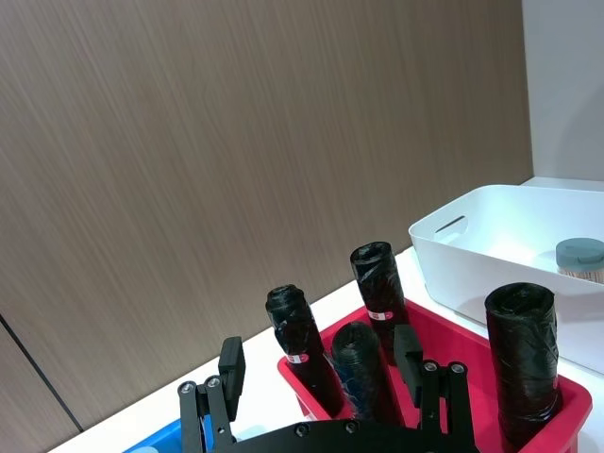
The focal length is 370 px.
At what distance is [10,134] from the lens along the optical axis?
42.4cm

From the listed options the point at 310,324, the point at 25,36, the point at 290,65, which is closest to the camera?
the point at 310,324

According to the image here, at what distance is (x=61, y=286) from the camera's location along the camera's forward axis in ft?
1.556

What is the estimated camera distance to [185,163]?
0.516 metres

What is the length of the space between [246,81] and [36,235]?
34.0 centimetres

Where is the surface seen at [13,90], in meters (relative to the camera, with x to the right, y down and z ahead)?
(-0.329, -0.150, 0.418)

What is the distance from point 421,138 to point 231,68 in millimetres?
372

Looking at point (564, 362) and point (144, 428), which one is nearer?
point (564, 362)

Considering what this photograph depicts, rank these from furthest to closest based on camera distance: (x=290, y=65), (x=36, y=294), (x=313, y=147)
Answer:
(x=313, y=147) → (x=290, y=65) → (x=36, y=294)

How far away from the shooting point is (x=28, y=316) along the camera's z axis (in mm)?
464

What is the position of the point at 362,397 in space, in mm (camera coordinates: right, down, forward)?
(44, 129, 271)

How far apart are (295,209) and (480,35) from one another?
508 millimetres

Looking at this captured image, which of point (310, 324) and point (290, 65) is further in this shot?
point (290, 65)

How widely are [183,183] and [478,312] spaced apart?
0.428 meters

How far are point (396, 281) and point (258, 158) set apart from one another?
0.930 feet

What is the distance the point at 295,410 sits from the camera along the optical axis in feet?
1.460

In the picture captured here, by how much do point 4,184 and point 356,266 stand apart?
416 mm

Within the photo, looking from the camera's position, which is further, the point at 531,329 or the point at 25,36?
the point at 25,36

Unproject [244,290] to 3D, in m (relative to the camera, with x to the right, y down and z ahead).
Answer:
(-0.093, 0.109, 0.591)

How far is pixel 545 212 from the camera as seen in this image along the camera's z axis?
1.771ft

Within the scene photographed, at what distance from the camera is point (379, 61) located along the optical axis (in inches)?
24.69

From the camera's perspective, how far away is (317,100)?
0.588 meters

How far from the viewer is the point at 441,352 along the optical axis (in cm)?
42.2
